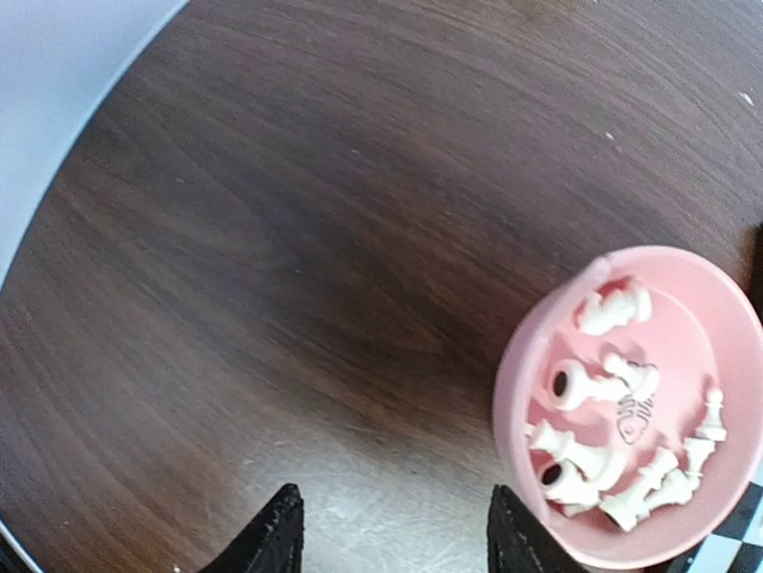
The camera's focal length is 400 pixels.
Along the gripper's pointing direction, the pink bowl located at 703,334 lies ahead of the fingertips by 65 millimeters.
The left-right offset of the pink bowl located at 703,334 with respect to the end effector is 143 millimeters right.
